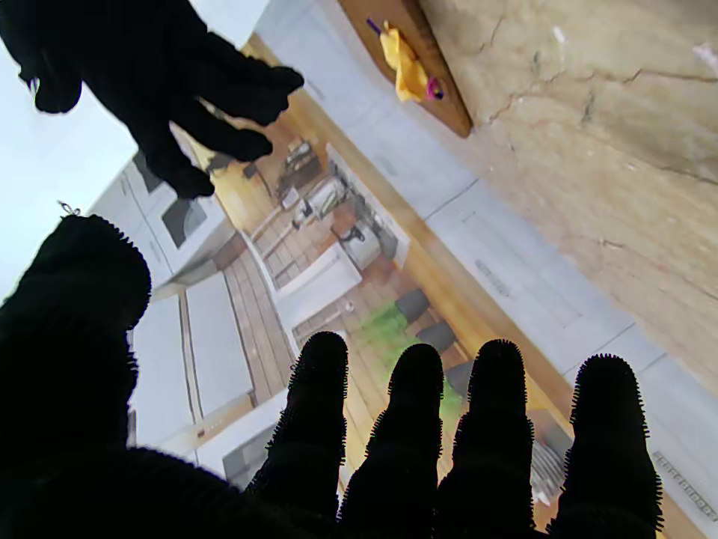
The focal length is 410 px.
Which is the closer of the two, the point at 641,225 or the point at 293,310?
the point at 641,225

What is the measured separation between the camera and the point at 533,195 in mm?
516

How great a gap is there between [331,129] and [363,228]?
0.307m

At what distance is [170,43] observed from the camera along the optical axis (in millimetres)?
274

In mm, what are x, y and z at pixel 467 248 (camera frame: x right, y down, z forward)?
(185, -34, 683)

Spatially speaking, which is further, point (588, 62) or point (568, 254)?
point (568, 254)

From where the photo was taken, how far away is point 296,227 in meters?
0.894

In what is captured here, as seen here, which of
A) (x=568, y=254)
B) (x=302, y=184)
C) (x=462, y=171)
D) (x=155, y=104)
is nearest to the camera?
(x=155, y=104)

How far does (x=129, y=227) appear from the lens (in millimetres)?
1193

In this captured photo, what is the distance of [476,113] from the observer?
1.632ft

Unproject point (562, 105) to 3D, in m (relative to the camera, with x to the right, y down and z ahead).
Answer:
(0.156, -0.125, 0.307)

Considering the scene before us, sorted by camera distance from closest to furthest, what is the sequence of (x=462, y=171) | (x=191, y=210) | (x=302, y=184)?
(x=462, y=171)
(x=302, y=184)
(x=191, y=210)

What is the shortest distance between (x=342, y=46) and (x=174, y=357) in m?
0.821

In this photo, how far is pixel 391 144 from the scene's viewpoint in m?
0.865

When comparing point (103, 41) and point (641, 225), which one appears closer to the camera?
point (103, 41)

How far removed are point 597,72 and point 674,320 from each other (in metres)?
0.277

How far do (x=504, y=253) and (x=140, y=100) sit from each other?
0.537 metres

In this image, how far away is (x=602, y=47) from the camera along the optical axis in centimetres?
22.6

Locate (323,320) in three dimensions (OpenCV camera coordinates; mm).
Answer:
(-64, 93, 753)

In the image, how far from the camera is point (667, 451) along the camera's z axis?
1.420 ft

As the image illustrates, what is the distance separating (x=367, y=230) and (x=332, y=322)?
0.191m

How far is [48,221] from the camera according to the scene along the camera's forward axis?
1307 millimetres

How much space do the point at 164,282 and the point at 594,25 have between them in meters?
1.049
